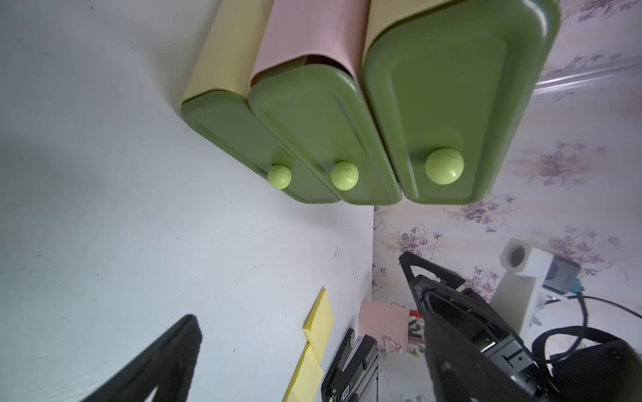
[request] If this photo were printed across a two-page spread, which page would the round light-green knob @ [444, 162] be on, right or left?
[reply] right
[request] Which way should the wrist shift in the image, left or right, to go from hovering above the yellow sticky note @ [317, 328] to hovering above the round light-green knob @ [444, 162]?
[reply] right
